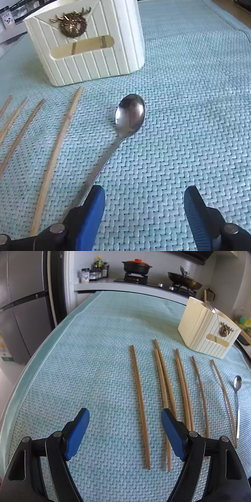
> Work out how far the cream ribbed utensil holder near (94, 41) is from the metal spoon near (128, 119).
About 127 millimeters
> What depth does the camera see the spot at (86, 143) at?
About 211 millimeters
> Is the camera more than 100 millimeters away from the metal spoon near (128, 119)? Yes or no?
Yes
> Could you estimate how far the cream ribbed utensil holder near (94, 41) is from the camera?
About 251 millimeters
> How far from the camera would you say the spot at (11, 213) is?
About 165 millimeters
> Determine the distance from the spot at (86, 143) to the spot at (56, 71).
About 142 millimeters
